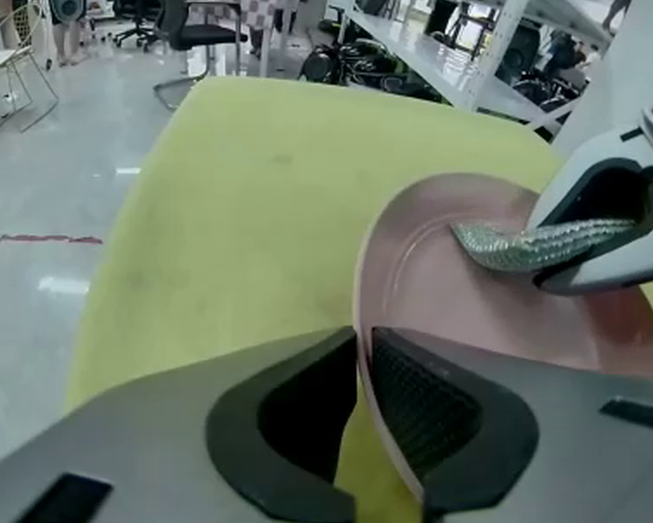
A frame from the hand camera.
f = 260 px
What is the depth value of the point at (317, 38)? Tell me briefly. Looks like 305 cm.
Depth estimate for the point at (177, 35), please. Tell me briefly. About 102 cm from the camera.
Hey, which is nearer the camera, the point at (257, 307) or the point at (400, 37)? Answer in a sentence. I'd say the point at (257, 307).
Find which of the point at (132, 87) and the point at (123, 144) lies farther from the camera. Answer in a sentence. I think the point at (132, 87).
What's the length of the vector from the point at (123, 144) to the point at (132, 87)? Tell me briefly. Looks like 87 cm.
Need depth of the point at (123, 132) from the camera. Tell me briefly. 126 cm.
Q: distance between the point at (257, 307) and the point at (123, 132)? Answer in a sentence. It's about 180 cm.
